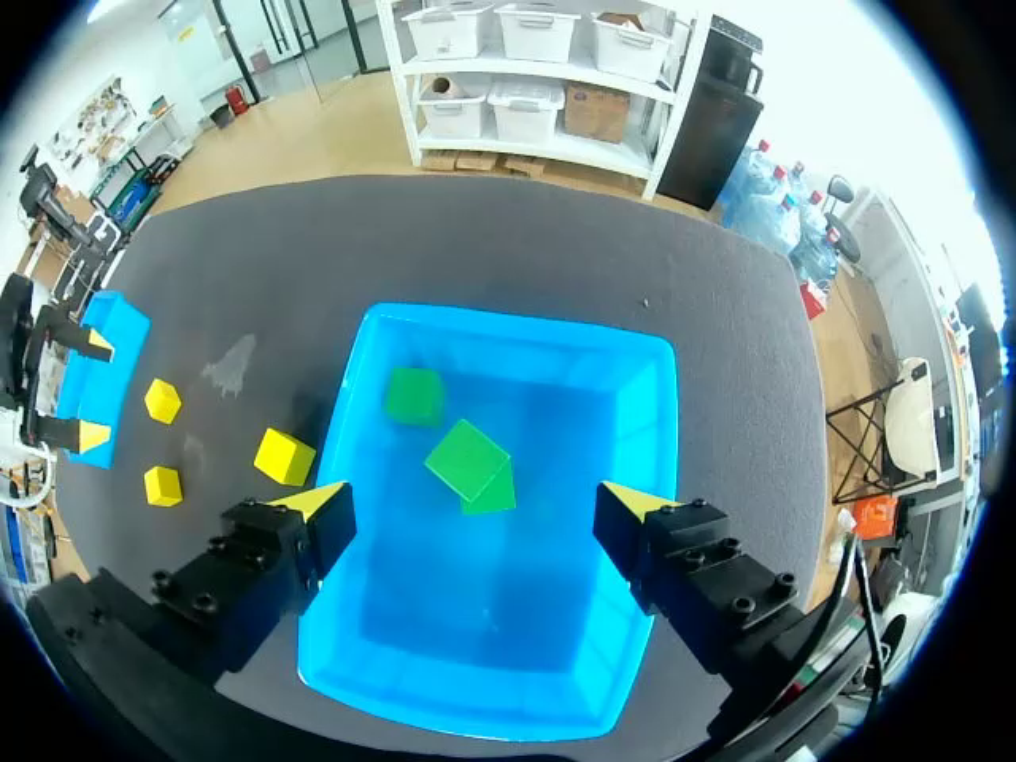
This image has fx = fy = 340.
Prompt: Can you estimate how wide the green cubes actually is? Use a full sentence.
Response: The width across the green cubes works out to 3.0 centimetres.

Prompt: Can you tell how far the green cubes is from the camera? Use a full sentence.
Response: As far as I can tell, the green cubes are 14.9 centimetres from the camera.

